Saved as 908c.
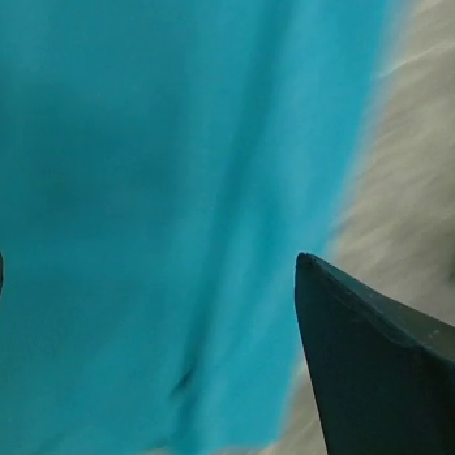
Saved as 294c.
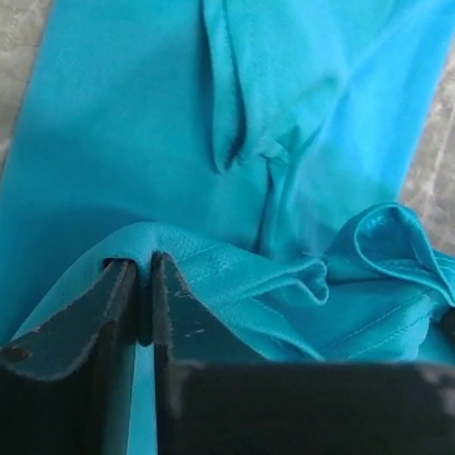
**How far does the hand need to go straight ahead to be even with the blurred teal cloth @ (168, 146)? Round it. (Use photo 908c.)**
9 cm.

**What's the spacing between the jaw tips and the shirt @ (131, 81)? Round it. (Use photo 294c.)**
8 cm.

